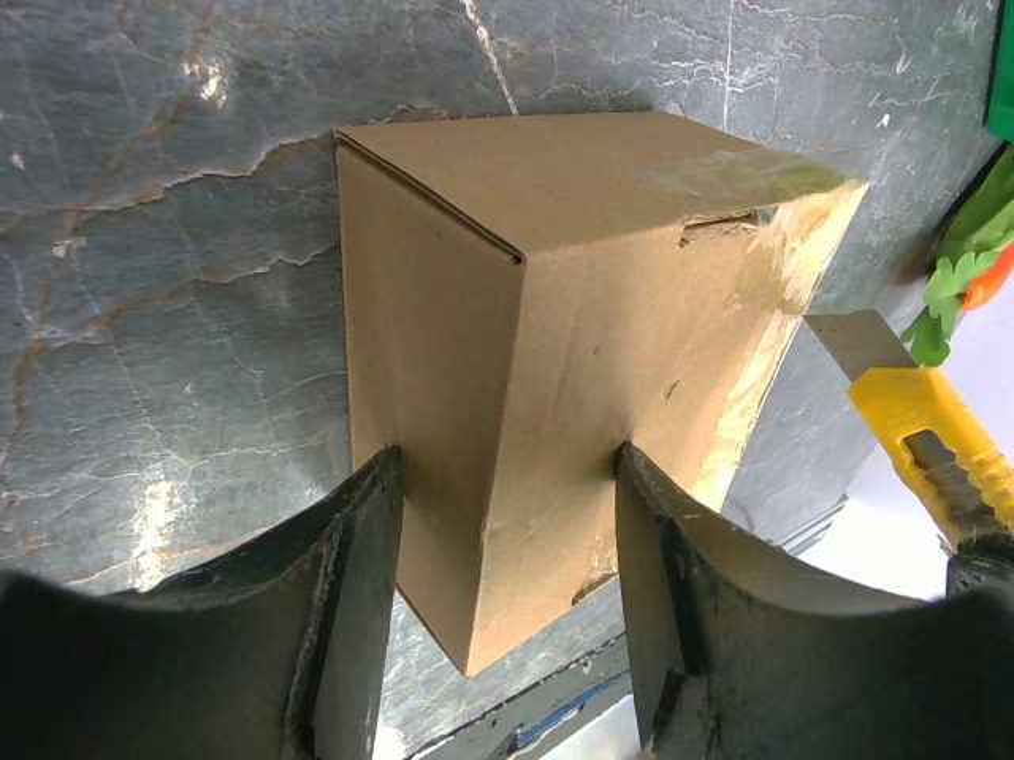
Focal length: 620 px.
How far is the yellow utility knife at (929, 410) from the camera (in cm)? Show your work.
Real size ≈ 2.0 cm
Opposite edges: (881, 443), (956, 393)
Size in the image = √((956 - 881)² + (443 - 393)²) = 90 px
Depth = focal length × real size / size in the image = 620 × 2.0 / 90 = 13.8 cm
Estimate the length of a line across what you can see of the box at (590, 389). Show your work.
Real size ≈ 11.1 cm
Opposite edges: (351, 402), (770, 381)
Size in the image = √((770 - 351)² + (402 - 381)²) = 420 px
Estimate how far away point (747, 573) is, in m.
0.07
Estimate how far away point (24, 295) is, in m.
0.10
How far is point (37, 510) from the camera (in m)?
0.12
